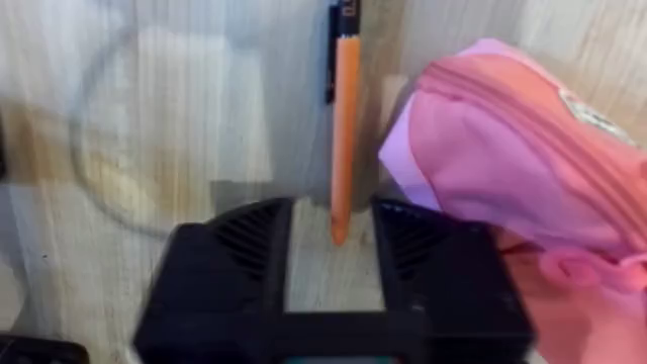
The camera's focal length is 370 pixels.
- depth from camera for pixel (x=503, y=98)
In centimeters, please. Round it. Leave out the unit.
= 12
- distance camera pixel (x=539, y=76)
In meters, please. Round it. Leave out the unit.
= 0.14
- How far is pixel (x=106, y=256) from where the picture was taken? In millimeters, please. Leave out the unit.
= 221
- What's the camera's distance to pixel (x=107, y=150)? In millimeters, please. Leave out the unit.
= 190
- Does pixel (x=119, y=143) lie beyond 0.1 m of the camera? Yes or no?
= Yes
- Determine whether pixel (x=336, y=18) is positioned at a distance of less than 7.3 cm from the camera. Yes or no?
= No
